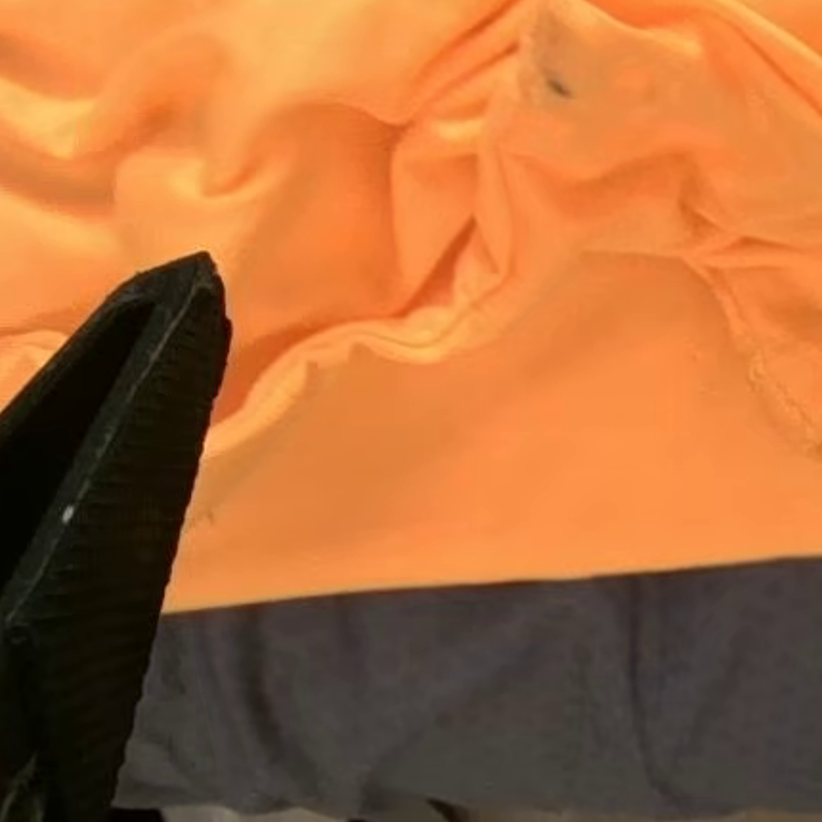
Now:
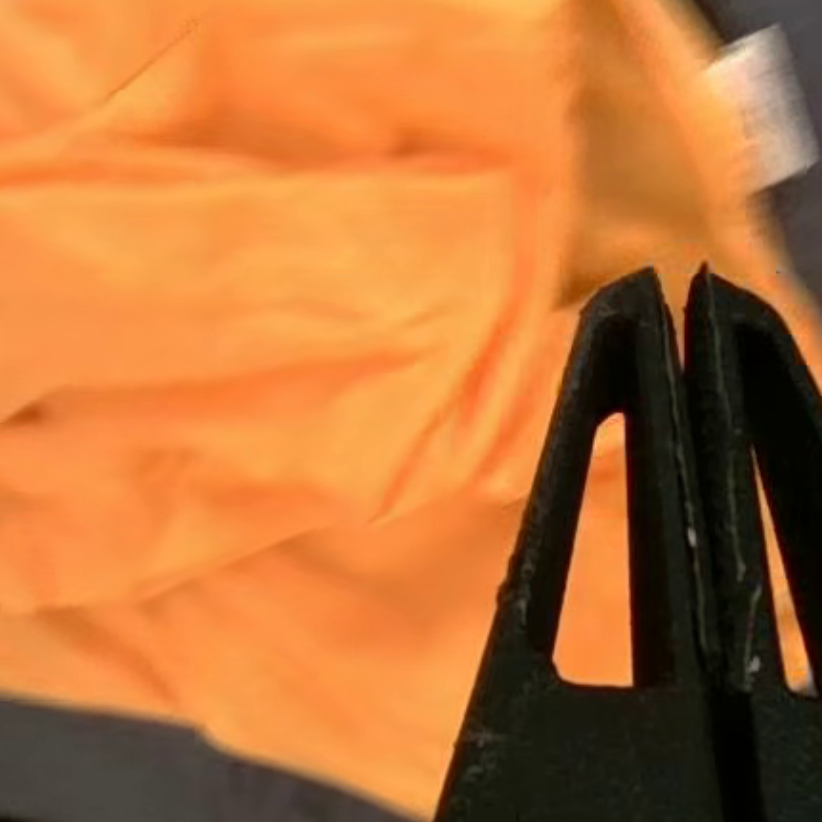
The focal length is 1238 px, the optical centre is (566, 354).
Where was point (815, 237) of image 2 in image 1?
hidden
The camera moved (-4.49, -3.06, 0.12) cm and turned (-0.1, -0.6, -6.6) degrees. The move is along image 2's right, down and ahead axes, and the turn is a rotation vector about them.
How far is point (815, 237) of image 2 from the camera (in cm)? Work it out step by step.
Same point in image 1: hidden, so can't triangulate
Depth by eye ≈ 24.0 cm
